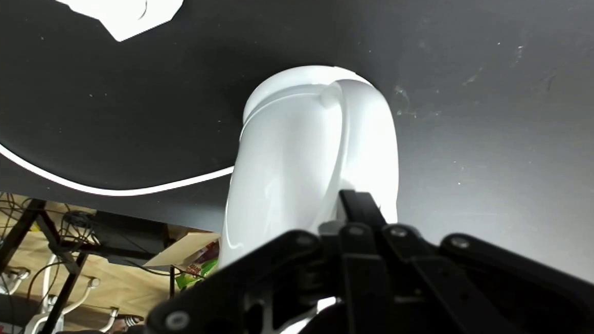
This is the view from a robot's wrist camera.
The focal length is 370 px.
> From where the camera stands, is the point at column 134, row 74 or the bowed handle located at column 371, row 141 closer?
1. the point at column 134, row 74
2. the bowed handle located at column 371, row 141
2
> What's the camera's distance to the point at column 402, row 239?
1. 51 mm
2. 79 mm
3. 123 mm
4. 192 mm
3
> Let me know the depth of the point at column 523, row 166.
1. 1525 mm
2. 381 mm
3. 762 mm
2
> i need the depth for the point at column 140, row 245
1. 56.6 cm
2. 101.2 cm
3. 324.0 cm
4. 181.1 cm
4
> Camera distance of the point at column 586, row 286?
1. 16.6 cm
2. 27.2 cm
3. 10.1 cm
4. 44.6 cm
3
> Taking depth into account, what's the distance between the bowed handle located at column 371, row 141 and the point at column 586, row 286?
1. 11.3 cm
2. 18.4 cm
1
